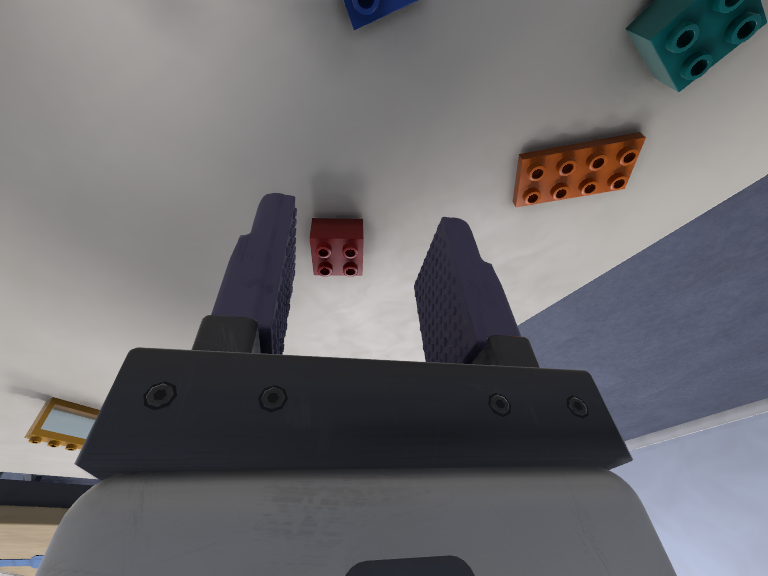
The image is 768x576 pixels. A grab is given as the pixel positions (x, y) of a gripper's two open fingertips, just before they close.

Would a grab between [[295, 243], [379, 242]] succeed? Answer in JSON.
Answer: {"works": true}

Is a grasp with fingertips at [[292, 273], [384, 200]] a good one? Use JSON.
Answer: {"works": true}

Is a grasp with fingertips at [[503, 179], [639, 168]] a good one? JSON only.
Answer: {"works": true}

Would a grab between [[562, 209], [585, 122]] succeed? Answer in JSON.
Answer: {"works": true}

